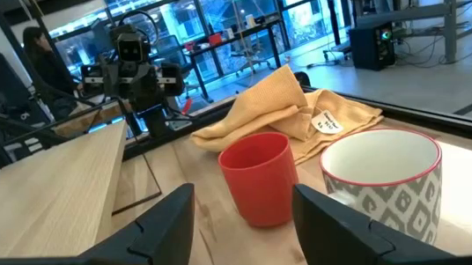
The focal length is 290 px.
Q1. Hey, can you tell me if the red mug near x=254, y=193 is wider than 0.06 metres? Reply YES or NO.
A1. YES

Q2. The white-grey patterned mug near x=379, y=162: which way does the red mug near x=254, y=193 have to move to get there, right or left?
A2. right

